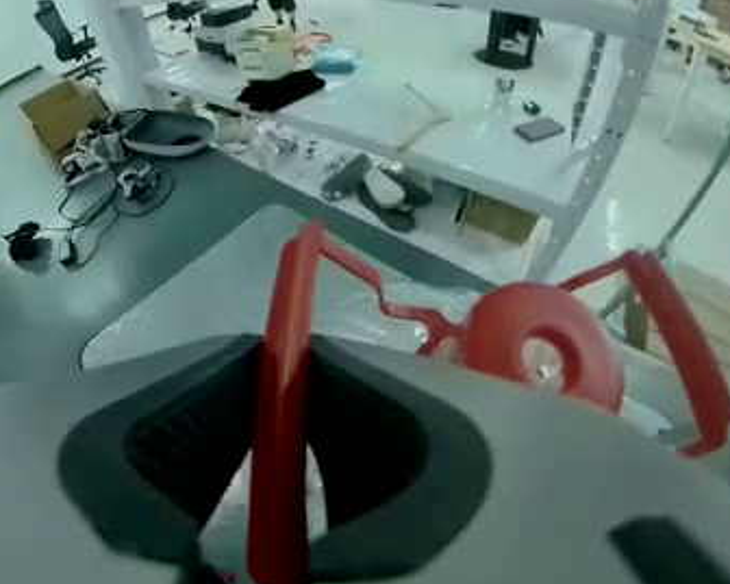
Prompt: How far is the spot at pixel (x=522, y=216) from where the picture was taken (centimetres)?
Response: About 108.1 centimetres.

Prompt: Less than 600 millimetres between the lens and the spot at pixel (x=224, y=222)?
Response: No.

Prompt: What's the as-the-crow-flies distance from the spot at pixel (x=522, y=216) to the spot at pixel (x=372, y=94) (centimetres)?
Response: About 64.5 centimetres.

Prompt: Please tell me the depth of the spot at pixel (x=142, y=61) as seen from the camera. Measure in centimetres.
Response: About 114.9 centimetres.

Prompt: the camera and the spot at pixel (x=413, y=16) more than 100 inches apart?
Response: Yes.

